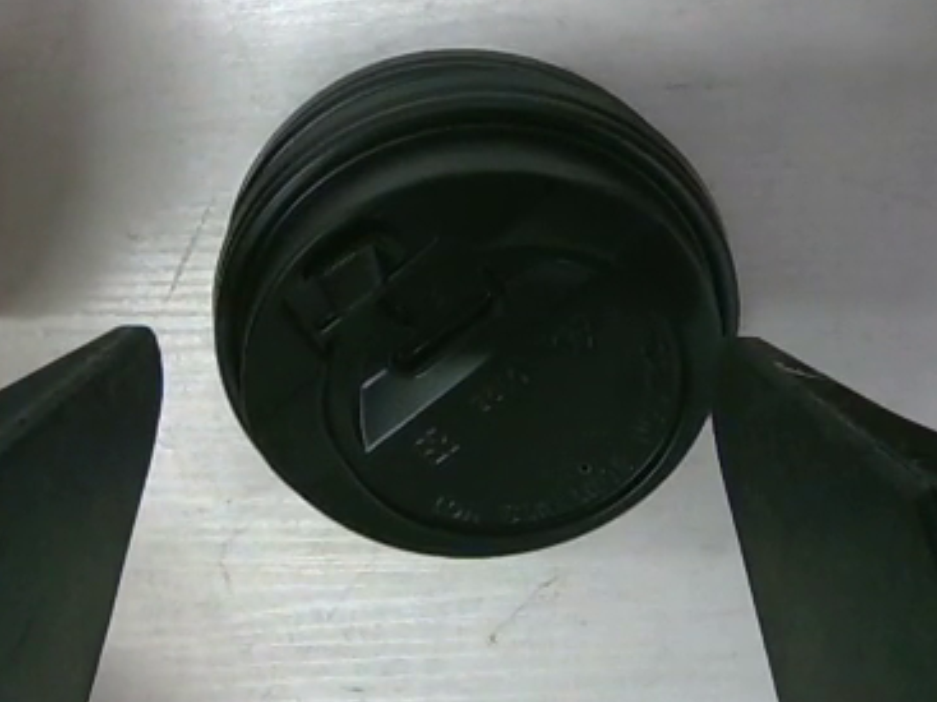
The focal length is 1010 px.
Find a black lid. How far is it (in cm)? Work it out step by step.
Position in the image: (476, 305)
Opposite edges: (393, 541), (551, 67)
Size in the image = sqrt((551 - 393)^2 + (541 - 67)^2) = 500 px
True size ≈ 8.7 cm
Depth = focal length * true size / size in the image = 1010 * 8.7 / 500 = 17.6 cm
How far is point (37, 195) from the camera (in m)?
0.187
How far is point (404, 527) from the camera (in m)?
0.178
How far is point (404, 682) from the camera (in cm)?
21.7
